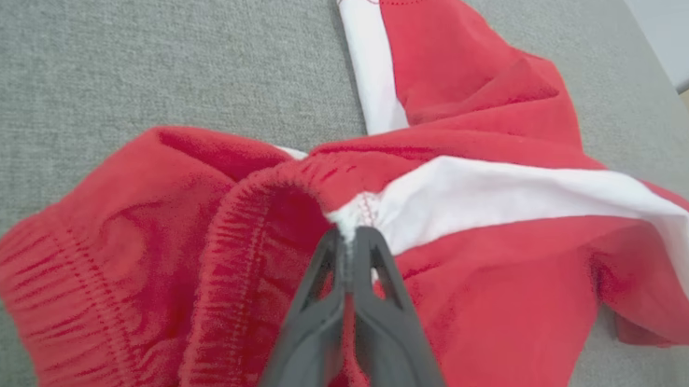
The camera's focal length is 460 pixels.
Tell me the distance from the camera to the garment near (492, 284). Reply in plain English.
About 7.2 inches.

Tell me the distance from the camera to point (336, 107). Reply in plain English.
About 7.6 inches.

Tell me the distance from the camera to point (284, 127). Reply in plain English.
About 6.8 inches.

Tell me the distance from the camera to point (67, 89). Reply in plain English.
About 5.4 inches.

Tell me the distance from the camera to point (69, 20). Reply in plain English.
About 5.8 inches.

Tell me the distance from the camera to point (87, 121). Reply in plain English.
About 5.3 inches.

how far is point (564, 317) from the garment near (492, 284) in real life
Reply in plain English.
Best guess: 2.3 inches.

